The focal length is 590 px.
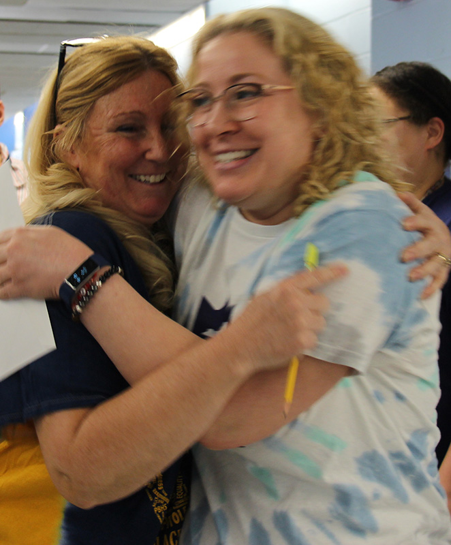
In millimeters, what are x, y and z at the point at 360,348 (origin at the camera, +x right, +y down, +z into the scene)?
(208, 117, 912)

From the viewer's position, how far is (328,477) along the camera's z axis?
1.04 m

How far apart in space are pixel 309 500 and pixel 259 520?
11 centimetres

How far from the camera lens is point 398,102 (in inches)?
97.3

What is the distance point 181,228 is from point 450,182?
147 cm

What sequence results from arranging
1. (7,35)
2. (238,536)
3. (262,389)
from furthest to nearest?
(7,35) > (238,536) > (262,389)

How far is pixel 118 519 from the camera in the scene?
3.59 ft

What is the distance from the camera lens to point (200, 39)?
125 cm

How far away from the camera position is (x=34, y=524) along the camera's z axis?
108cm

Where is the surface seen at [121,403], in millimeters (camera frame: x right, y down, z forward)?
(-161, 203, 921)

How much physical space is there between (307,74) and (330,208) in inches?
11.8

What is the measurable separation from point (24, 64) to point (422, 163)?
7337 mm

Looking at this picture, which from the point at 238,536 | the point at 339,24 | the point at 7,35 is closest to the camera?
the point at 238,536

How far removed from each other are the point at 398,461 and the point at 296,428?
21 cm

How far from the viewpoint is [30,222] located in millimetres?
1230

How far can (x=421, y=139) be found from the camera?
2.46 metres

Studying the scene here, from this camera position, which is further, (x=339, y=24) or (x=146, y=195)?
(x=339, y=24)

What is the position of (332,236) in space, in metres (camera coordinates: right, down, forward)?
(0.17, -0.06, 0.97)

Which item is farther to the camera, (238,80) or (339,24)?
(339,24)

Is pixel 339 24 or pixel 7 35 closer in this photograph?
pixel 339 24

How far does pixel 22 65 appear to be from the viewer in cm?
841

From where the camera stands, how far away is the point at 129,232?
4.21 ft

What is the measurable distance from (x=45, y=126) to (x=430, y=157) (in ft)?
5.42
